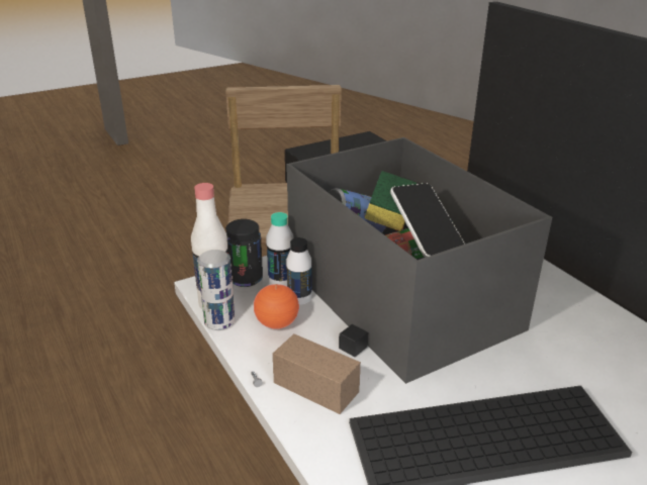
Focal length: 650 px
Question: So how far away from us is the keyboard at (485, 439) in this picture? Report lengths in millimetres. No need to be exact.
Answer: around 881 millimetres

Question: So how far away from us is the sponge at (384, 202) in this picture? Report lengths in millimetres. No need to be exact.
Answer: around 1140 millimetres

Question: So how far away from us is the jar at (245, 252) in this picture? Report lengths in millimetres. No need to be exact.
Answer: around 1171 millimetres

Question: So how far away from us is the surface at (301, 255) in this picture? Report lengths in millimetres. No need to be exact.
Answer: around 1126 millimetres

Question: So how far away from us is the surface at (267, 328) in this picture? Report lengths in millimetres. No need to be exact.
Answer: around 1110 millimetres

